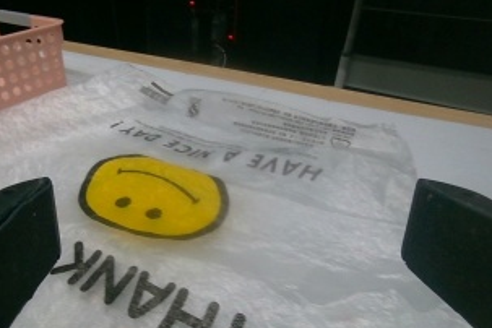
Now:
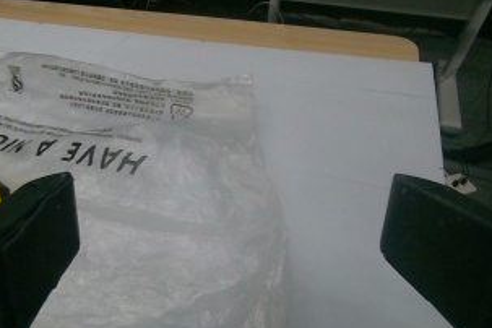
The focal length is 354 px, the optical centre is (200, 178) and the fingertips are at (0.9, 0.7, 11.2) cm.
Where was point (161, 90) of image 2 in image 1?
[329, 124]
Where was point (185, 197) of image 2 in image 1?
[362, 199]
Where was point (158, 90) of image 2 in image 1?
[326, 124]
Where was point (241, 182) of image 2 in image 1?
[405, 194]
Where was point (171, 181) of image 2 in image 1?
[348, 187]
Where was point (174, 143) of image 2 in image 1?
[347, 162]
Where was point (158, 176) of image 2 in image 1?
[335, 183]
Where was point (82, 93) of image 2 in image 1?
[254, 122]
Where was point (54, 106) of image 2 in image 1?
[225, 130]
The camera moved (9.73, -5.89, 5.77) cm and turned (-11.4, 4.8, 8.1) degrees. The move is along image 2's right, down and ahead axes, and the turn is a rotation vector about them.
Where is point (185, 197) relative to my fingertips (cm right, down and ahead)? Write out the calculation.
Match in image 1: (362, 199)
Lens distortion: small
Without the rotation = (362, 199) rotated by (11.4, -4.8, -8.1) degrees = (326, 108)
Shift in x = 326 - 185 = 141 px
Pixels from centre = 326 - 200 = 126 px
Depth = (focal length * move right - pixels from centre * move ahead) / shift = (354 * 9.73 - 126 * 5.77) / 141 = (3444.42 - 727.02) / 141 = 2717.4 / 141 = 19.3 cm
Right of the camera = (x - centre x) * depth / focal length = (185 - 200) * 19.3 / 354 = -0.8 cm
Down from the camera = (y - centre y) * depth / focal length = (197 - 178) * 19.3 / 354 = 1.0 cm
From the fingertips = (right, down, depth) - fingertips = (-0.8, 1.0, 19.3) - (0.9, 0.7, 11.2) = (-1.7, 0.3, 8.1) cm
If I closed now, would that point be between the fingertips? no
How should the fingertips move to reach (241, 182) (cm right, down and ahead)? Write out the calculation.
Match in image 1: (405, 194)
Lens distortion: small
Without the rotation = (405, 194) rotated by (11.4, -4.8, -8.1) degrees = (366, 98)
Shift in x = 366 - 241 = 125 px
Pixels from centre = 366 - 200 = 166 px
Depth = (focal length * move right - pixels from centre * move ahead) / shift = (354 * 9.73 - 166 * 5.77) / 125 = (3444.42 - 957.82) / 125 = 2486.6 / 125 = 19.9 cm
Right of the camera = (x - centre x) * depth / focal length = (241 - 200) * 19.9 / 354 = 2.3 cm
Down from the camera = (y - centre y) * depth / focal length = (182 - 178) * 19.9 / 354 = 0.2 cm
From the fingertips = (right, down, depth) - fingertips = (2.3, 0.2, 19.9) - (0.9, 0.7, 11.2) = (1.4, -0.5, 8.7) cm
If I closed now, would that point be between the fingertips? no
